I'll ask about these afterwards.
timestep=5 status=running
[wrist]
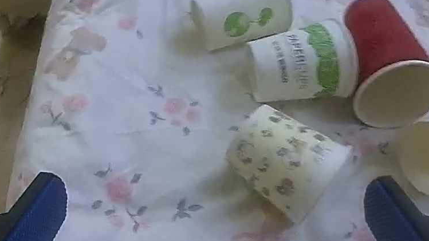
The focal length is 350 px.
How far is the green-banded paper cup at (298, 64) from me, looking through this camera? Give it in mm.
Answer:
274 mm
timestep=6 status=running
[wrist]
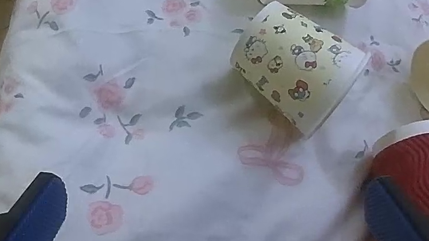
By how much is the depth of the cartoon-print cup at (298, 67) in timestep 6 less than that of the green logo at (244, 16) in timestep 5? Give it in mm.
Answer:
116 mm
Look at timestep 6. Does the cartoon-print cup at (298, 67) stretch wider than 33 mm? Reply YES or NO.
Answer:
YES
